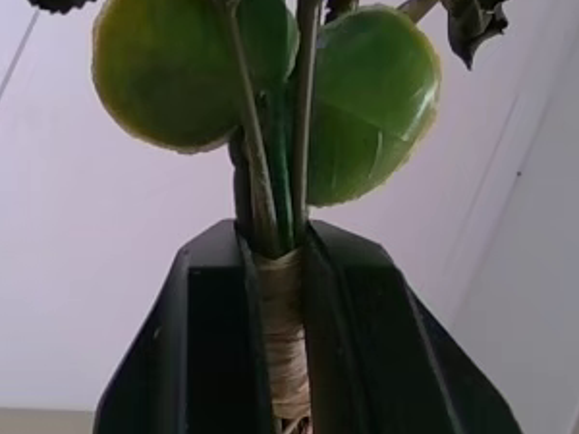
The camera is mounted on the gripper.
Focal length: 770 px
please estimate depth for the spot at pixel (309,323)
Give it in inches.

Close to 3.7 inches.

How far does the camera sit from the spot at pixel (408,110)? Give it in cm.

9.7 centimetres from the camera.

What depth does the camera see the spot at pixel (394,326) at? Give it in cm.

I'd estimate 7.7 centimetres.

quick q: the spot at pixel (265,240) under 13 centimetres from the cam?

Yep

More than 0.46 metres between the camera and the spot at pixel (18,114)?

Yep

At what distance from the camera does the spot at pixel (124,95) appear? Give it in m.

I'd estimate 0.093 metres.

